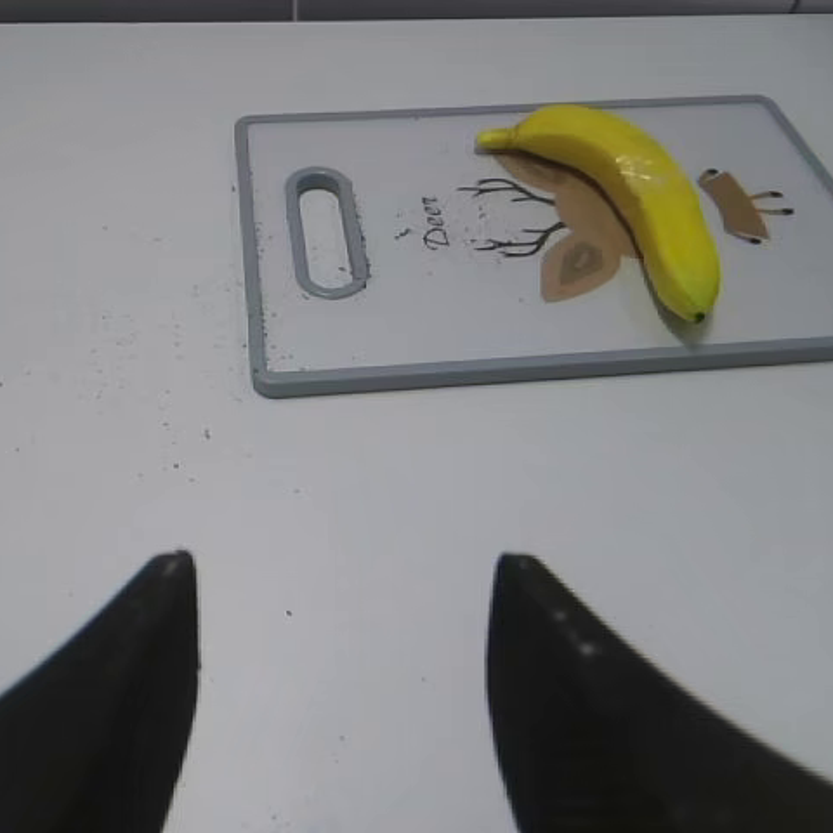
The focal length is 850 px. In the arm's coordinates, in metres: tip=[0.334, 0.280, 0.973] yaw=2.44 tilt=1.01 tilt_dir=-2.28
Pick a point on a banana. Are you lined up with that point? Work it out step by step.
Banana: pixel (596, 143)
Spot straight below the gripper: below the picture
Gap right in the picture: about 0.148 m
Gap up in the picture: about 0.362 m
Picture right, in the arm's axes = (cos(yaw), sin(yaw)) = (cos(2.44), sin(2.44)) = (-0.764, 0.645)
Picture up, in the arm's axes = (-sin(yaw), cos(yaw)) = (-0.645, -0.764)
Move = gap right * picture right + gap up * picture up = 0.148 * (-0.764, 0.645) + 0.362 * (-0.645, -0.764) = (-0.347, -0.181) m
New position = tip + move = (0.334, 0.280) + (-0.347, -0.181) = (-0.013, 0.099) m
Distance to move = sqrt((-0.347)^2 + (-0.181)^2) = 0.391 m
Lined up (within 0.02 m)? 0.391 >= 0.02, so no
